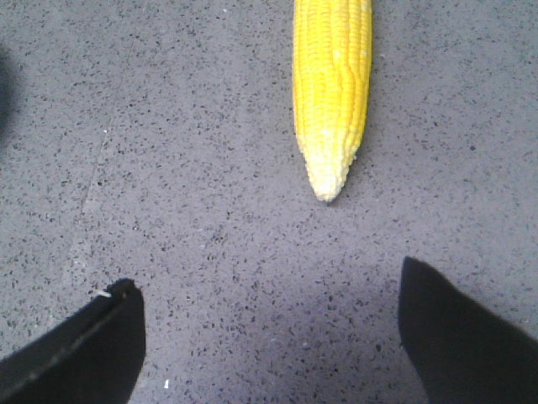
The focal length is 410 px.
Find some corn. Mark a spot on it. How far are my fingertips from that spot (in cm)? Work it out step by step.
Where the fingertips would meet: pixel (277, 305), depth ≈ 11.7 cm
Corn: pixel (331, 29), depth ≈ 24.8 cm
Forward = object depth − fingertip depth = 24.8 − 11.7 = 13.1 cm
Right of the fingertips ≈ 3.6 cm
Down from the fingertips ≈ -12.9 cm
Distance = √(forward² + right² + down²) = √(13.1² + 3.6² + (-12.9)²) = 18.7 cm
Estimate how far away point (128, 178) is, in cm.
25.9
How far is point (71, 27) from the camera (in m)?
0.317
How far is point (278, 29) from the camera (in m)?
0.313
